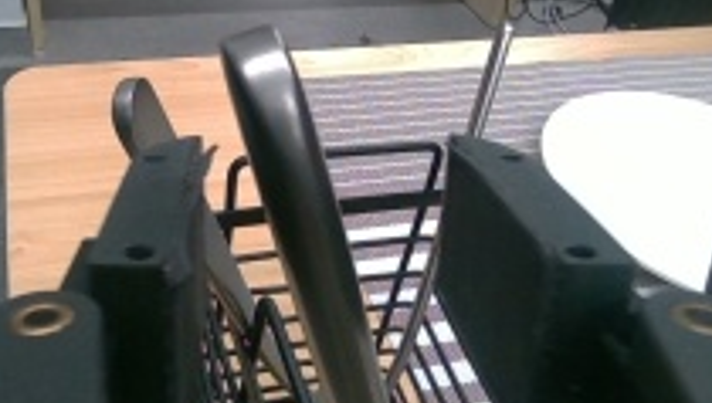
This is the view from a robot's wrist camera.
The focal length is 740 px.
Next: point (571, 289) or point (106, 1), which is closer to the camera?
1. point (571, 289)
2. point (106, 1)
1
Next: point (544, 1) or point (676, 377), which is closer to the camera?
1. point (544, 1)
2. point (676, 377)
2
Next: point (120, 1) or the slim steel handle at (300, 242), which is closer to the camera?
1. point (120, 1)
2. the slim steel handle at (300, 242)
2
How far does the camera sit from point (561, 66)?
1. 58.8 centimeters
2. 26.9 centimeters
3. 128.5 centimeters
1
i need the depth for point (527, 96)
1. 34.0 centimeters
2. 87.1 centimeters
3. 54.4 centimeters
3
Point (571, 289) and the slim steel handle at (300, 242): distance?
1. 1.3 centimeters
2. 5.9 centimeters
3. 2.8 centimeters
3
